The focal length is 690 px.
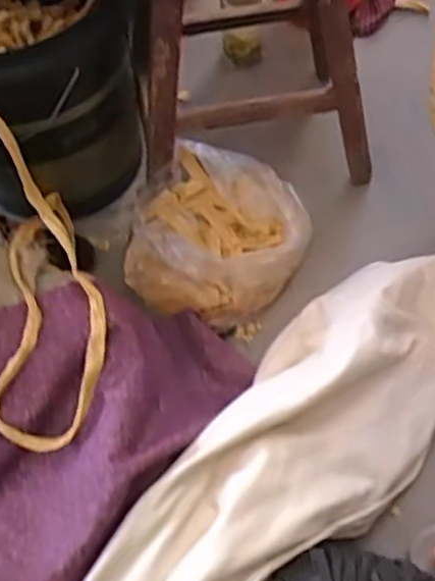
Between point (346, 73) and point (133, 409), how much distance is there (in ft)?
1.740

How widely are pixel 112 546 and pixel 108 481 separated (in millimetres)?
77

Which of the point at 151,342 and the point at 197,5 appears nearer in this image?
the point at 151,342

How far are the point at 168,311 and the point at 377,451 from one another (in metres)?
0.351

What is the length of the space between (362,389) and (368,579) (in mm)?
250

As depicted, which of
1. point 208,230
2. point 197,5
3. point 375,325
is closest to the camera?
point 375,325

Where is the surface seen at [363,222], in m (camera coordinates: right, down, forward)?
(0.243, -0.113, 1.136)

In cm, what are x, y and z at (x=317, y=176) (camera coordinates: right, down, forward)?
(16.2, -18.5, 111.1)

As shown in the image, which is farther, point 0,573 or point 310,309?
point 310,309

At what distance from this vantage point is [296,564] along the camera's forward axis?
2.515ft

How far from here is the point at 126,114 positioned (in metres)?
0.999

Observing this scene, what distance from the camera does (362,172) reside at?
1110mm

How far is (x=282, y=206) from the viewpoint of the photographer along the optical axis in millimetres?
1019

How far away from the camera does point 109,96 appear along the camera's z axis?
3.053ft

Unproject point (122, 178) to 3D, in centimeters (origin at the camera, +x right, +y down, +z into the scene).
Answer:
(-14.8, -17.6, 110.2)

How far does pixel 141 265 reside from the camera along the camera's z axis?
1.015 metres

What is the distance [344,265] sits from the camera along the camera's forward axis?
1135mm

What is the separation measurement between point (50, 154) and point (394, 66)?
0.691 metres

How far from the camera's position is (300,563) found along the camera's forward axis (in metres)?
0.768

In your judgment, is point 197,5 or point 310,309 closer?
point 310,309

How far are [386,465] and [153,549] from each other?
309 millimetres

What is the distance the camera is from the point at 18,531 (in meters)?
0.799

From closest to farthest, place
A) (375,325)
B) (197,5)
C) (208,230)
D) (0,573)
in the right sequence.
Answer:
(0,573)
(375,325)
(208,230)
(197,5)
